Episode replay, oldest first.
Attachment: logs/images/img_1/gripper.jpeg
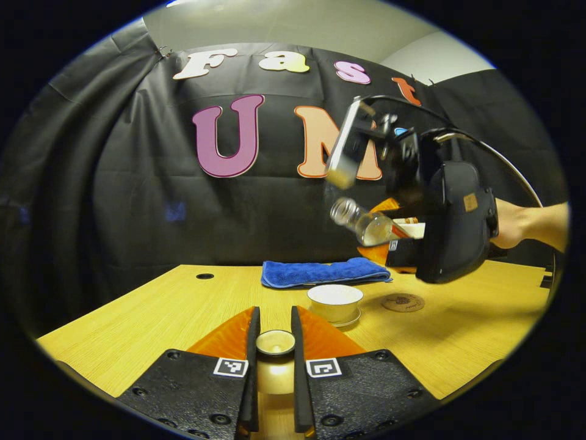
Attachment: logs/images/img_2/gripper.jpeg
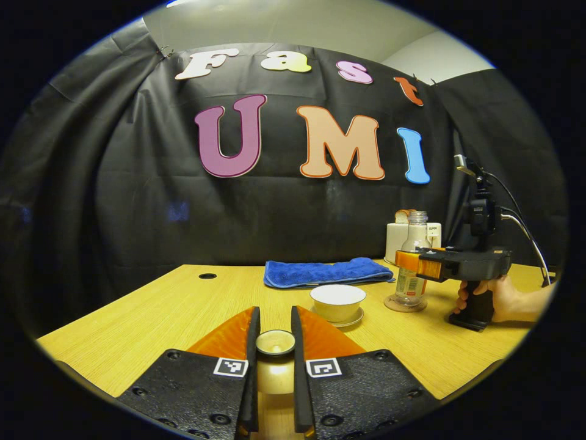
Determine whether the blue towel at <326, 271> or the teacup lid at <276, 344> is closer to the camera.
That would be the teacup lid.

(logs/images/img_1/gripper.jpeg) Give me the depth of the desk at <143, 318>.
0.21 metres.

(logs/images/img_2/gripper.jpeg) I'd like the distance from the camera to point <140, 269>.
About 0.51 metres.

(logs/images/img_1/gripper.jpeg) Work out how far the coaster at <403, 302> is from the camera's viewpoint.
Around 0.31 metres.

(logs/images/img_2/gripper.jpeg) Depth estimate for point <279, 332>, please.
About 0.10 metres.

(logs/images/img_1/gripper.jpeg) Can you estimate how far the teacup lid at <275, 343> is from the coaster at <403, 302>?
About 0.34 metres.

